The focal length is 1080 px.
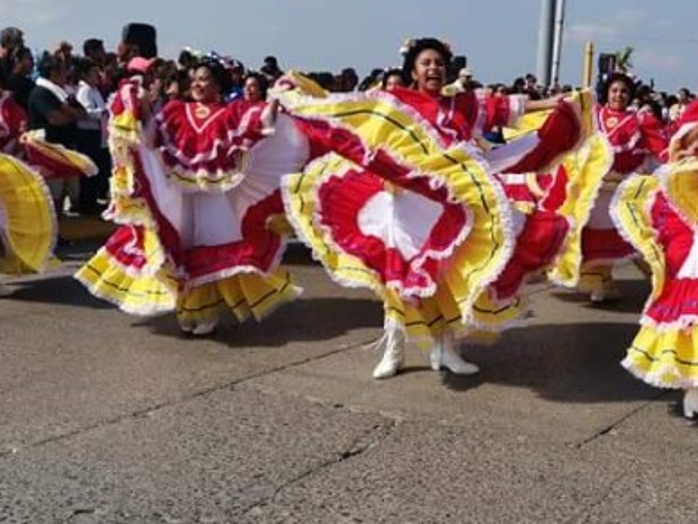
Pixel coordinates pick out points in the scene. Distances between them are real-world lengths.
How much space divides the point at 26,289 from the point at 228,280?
220 cm

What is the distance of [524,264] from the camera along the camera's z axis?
17.1 feet

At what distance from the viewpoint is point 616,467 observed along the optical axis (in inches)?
162

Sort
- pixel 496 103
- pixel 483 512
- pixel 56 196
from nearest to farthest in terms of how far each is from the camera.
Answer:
pixel 483 512, pixel 496 103, pixel 56 196

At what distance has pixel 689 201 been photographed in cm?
465

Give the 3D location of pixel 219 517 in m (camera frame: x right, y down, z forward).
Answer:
(-0.42, 0.84, 3.72)

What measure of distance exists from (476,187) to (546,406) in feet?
3.56

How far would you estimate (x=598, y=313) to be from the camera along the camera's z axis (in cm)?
744

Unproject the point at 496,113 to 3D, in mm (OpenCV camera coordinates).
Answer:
(784, -791, 5712)

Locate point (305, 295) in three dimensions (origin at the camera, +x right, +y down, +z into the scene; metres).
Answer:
(-0.31, 0.24, 8.11)

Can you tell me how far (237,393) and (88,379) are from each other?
80cm

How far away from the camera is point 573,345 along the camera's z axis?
20.9ft

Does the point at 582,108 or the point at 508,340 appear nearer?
the point at 582,108

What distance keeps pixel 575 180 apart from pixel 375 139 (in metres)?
2.01

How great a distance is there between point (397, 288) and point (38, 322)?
2.76 m

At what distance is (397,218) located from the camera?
17.8ft

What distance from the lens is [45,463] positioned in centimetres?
428

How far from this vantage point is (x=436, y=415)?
485 centimetres

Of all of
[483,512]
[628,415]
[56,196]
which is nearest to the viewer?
[483,512]

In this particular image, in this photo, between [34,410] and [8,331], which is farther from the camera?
[8,331]

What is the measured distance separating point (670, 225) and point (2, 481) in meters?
2.91

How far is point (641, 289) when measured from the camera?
27.5 feet
